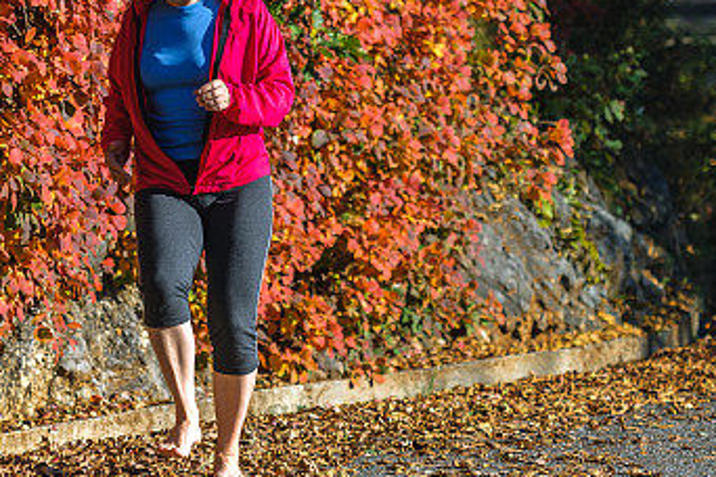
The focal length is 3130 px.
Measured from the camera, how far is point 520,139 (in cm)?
1838

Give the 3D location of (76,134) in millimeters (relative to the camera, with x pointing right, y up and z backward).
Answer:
(-1132, 417, -12617)

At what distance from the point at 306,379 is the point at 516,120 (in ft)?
11.5

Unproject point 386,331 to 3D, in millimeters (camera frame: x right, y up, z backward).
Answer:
(153, -503, -16920)

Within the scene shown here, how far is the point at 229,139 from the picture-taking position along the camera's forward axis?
10.5 m

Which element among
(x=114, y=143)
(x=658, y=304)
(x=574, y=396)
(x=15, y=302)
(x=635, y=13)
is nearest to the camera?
(x=114, y=143)

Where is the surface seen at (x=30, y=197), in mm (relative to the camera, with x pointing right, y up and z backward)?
(-1313, 164, -12580)

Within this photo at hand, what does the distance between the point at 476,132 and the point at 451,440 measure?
13.4 ft

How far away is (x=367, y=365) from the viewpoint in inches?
644

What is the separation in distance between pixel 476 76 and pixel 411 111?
82.3 inches

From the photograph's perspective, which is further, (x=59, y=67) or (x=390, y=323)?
(x=390, y=323)

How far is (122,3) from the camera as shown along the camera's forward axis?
1314 centimetres

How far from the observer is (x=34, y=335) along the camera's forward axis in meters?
13.5

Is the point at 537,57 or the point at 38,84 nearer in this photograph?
the point at 38,84

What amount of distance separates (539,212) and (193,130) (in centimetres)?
958

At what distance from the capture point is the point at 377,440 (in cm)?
1356

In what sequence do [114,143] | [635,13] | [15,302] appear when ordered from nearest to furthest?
1. [114,143]
2. [15,302]
3. [635,13]

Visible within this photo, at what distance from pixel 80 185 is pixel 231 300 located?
1.94 meters

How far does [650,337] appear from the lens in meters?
20.9

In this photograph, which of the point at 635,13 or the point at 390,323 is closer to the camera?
the point at 390,323

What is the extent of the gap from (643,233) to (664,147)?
4153 mm

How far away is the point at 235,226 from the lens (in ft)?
35.0

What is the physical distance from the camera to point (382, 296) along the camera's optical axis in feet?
52.4
